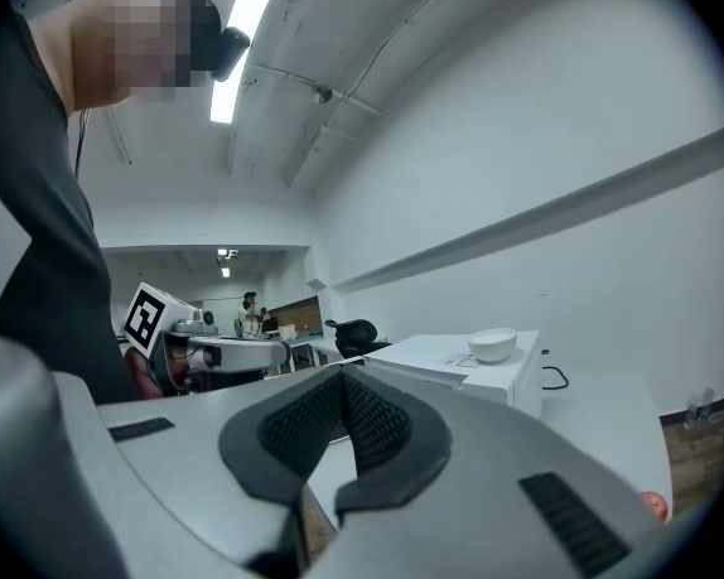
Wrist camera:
Query: What is the distance between the camera and point (352, 225)?
A) 7.3 ft
B) 4.3 ft
Result: A
Query: What is the distance between the camera and point (189, 134)?
A) 7.9 ft
B) 4.4 ft
C) 25.4 ft
D) 14.2 ft
Result: B
Query: What is the distance between the camera and point (177, 247)?
A) 2.1 ft
B) 2.9 ft
C) 4.1 ft
D) 5.8 ft
Result: D
Query: What is the distance between the camera and point (235, 233)?
A) 7.1 ft
B) 3.5 ft
C) 14.1 ft
D) 1.8 ft
Result: A
Query: What is the distance between the camera and point (387, 318)?
A) 11.4 ft
B) 6.9 ft
C) 18.7 ft
Result: B
Query: What is the distance between the camera and point (466, 130)?
A) 5.4 ft
B) 3.3 ft
Result: B
Query: camera to point (275, 256) distance pls
A) 26.9 ft
B) 82.9 ft
C) 15.3 ft
D) 47.2 ft
Result: C
Query: Please determine how far apart point (466, 130) and point (235, 233) are.
A) 9.0 ft
B) 5.7 ft
Result: A
